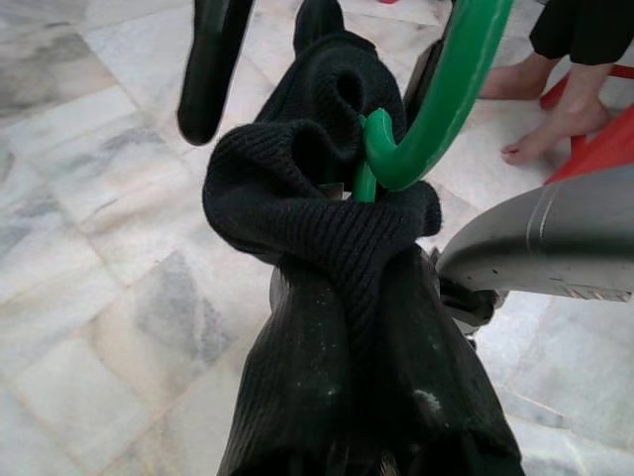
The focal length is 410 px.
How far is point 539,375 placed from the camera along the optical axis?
790 millimetres

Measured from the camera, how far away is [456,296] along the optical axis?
1.478ft

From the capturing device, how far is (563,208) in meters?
0.306

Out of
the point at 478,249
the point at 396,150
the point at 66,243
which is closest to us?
the point at 396,150

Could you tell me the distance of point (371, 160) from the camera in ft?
0.228

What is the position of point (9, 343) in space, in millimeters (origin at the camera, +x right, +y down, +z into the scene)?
(-619, 205, 785)

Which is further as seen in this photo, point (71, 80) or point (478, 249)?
point (71, 80)

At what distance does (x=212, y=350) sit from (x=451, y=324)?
2.655 ft

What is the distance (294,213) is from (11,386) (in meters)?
0.945

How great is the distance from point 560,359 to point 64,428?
973mm

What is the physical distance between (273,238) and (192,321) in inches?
31.75

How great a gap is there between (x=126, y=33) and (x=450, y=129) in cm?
129.8

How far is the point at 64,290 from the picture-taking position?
2.725 feet

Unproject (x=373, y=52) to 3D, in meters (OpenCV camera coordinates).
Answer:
(0.015, -0.054, 0.113)

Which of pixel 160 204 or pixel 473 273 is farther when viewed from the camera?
pixel 160 204

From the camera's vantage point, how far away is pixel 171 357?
79.6cm

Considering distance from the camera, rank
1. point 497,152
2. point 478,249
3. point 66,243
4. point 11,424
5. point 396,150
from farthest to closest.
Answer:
point 497,152
point 66,243
point 11,424
point 478,249
point 396,150

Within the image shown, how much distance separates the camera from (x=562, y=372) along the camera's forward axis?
2.601 ft

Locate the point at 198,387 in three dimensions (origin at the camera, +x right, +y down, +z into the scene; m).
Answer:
(-0.239, 0.289, 0.779)

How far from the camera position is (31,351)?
2.567 ft

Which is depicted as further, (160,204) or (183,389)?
(160,204)

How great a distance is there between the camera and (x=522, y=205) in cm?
35.0

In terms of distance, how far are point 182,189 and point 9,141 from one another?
0.441m
